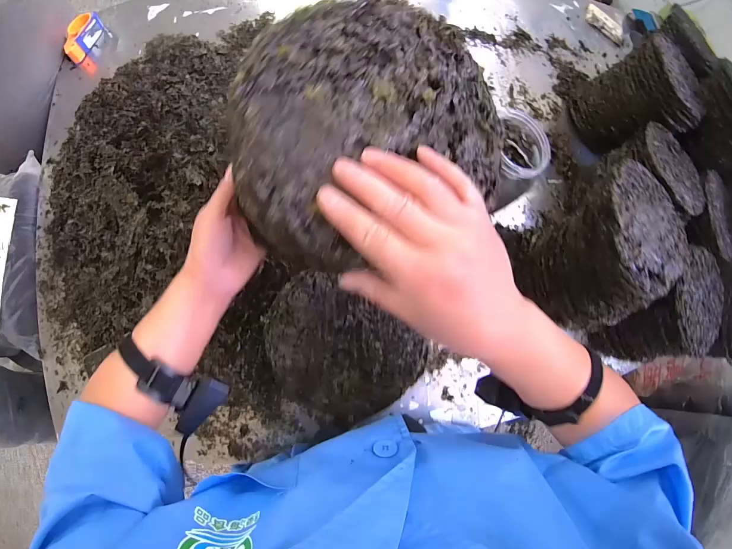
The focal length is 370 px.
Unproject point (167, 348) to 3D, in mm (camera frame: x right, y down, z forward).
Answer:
(-174, 69, 288)

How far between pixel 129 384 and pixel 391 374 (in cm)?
31.0

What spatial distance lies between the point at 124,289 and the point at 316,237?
536 mm

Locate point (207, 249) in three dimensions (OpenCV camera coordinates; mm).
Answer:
(-143, -22, 309)

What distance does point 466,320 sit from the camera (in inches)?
8.55

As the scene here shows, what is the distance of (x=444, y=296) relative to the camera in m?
0.21

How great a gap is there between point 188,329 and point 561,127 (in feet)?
2.89

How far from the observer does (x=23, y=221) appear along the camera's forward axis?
1.753ft

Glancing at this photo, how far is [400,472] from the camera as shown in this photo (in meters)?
0.25

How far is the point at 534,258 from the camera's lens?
0.62 metres

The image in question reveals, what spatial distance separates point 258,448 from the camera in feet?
2.01

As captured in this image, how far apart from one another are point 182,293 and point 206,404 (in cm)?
11.0

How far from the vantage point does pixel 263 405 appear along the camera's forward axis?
61.2 centimetres

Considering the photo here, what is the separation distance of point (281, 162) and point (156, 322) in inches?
7.69

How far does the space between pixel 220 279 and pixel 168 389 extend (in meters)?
0.12

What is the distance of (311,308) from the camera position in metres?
0.46

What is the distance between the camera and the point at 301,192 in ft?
0.73

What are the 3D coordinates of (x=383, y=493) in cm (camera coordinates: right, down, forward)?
(1.8, 15.6, 22.9)
